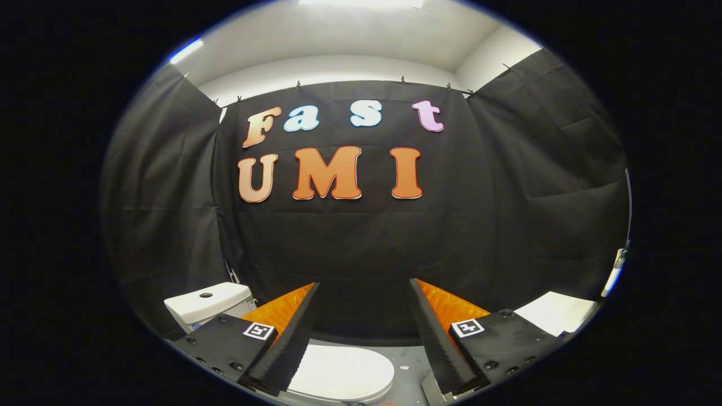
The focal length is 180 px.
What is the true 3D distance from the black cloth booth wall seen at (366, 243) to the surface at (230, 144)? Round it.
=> 132 centimetres
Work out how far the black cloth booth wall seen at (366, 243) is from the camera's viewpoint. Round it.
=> 98 centimetres
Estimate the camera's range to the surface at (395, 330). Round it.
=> 102 centimetres
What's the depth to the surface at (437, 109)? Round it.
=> 101 centimetres
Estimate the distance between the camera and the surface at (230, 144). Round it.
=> 103 centimetres
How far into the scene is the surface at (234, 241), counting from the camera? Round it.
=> 104 centimetres
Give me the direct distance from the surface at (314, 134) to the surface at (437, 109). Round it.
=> 85 centimetres
